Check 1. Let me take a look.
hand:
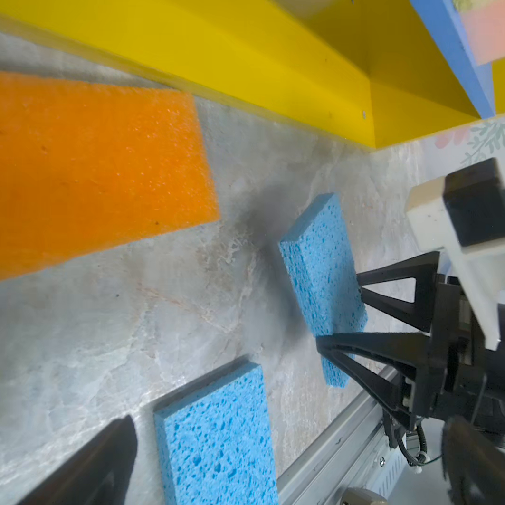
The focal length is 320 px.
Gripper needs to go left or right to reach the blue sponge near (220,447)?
left
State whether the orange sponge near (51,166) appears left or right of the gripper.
left
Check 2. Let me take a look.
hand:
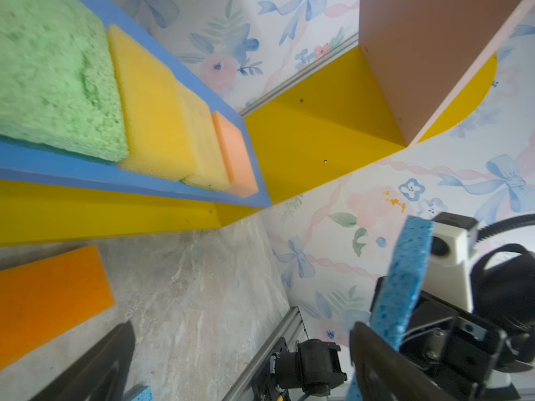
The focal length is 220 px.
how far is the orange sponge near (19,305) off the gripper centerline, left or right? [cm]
left 18.6
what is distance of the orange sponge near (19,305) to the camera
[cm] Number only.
18.9
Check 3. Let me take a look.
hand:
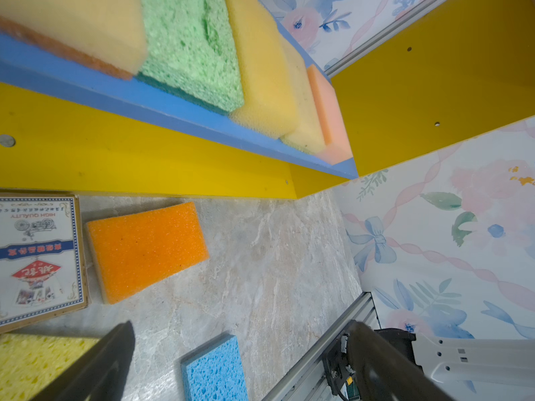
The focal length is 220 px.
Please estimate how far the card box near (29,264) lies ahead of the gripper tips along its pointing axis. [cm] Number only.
6.7
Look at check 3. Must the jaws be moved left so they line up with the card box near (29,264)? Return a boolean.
True
